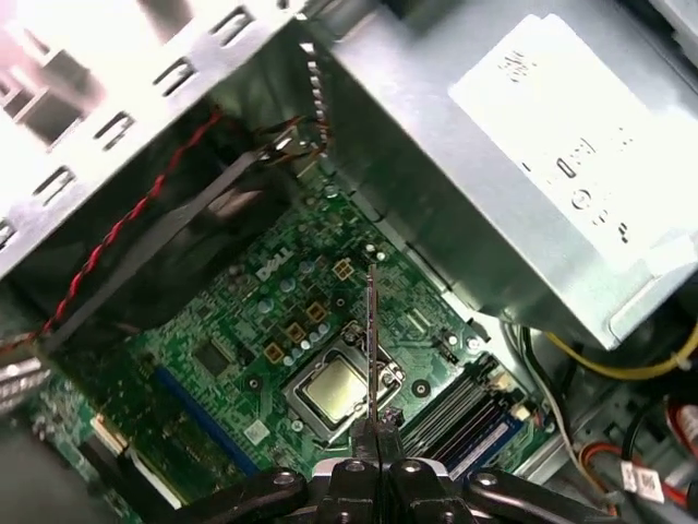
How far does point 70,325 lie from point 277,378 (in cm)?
15.8

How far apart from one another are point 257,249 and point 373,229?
7.5 cm

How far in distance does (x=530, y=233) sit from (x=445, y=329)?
0.149 m

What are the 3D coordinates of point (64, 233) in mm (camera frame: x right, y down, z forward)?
(-84, -10, 127)

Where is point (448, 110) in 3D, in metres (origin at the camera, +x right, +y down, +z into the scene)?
(0.032, -0.049, 0.134)

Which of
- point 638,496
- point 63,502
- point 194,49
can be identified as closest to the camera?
point 194,49

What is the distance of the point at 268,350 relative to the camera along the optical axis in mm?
268

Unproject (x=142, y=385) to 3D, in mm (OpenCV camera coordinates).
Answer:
(-116, 66, 242)

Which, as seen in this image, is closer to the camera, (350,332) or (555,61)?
(555,61)

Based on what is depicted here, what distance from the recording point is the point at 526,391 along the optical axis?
0.907 ft

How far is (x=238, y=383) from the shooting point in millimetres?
274

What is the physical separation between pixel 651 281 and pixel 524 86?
0.239 ft

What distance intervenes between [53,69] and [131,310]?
189 millimetres

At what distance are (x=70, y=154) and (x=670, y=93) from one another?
18.0cm

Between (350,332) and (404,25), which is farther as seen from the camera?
(350,332)

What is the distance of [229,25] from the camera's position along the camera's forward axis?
120mm

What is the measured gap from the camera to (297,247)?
27.6cm

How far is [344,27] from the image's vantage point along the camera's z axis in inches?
5.28

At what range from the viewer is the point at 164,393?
10.00 inches

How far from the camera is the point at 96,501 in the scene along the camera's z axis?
268mm

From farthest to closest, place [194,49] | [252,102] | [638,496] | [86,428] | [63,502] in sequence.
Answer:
[86,428] → [63,502] → [638,496] → [252,102] → [194,49]

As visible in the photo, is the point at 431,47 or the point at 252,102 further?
the point at 252,102

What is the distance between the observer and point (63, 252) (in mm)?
129
